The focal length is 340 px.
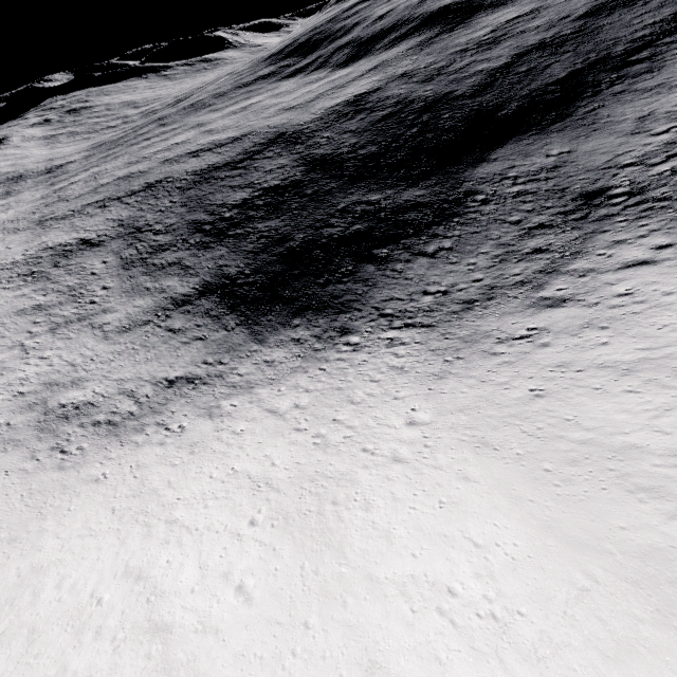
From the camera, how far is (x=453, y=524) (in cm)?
1473

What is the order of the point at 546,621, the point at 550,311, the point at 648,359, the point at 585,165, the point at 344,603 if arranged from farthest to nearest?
the point at 585,165 → the point at 550,311 → the point at 648,359 → the point at 344,603 → the point at 546,621

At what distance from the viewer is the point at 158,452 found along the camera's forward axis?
2656 cm

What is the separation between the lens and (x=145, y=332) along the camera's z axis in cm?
3872

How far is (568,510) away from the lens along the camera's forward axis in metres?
13.8

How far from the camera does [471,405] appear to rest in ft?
70.3

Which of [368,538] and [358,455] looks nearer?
[368,538]

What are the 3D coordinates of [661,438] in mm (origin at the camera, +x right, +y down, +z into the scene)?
(14417, 4460, 15102)

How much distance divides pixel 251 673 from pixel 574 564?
38.7ft

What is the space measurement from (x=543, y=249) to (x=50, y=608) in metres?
40.6

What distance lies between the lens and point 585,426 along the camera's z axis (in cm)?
1708

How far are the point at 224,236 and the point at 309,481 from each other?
41.7m

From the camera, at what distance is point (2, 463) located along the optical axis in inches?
1040

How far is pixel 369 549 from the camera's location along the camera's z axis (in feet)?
48.3

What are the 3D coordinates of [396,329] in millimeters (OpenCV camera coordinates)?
(5330, -831, 31297)

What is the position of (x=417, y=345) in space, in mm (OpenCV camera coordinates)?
(6686, 583, 28719)

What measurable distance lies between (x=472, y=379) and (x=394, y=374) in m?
5.96

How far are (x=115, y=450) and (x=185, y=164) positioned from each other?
69.2 m

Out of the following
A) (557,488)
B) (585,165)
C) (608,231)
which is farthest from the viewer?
(585,165)

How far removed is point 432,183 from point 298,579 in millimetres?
45093

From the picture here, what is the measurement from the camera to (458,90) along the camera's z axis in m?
55.5

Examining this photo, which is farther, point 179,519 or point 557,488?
point 179,519
